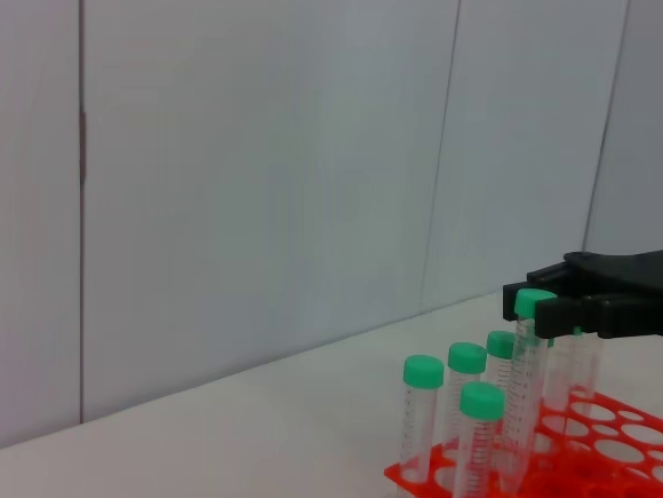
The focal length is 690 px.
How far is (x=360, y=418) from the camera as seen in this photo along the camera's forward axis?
21.28 inches

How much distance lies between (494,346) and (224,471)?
0.192 meters

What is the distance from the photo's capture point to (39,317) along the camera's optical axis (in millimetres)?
464

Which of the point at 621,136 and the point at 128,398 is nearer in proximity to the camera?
the point at 128,398

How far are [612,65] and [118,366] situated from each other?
745 mm

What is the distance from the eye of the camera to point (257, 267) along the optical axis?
0.585 meters

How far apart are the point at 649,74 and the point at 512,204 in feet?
0.891

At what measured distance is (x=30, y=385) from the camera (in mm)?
472

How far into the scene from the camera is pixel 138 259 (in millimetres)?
504

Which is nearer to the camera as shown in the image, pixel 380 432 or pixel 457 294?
pixel 380 432

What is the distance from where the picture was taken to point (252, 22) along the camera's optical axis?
20.31 inches

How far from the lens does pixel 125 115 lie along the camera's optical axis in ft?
1.532

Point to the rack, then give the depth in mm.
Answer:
(626, 463), 414 mm

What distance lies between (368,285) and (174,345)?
22.3 centimetres

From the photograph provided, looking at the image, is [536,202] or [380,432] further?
[536,202]

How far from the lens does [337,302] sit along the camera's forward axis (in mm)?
671

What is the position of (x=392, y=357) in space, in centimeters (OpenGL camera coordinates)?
(5.8, -10.3, -65.8)

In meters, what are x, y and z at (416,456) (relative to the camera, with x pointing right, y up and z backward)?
(0.045, -0.110, -0.373)
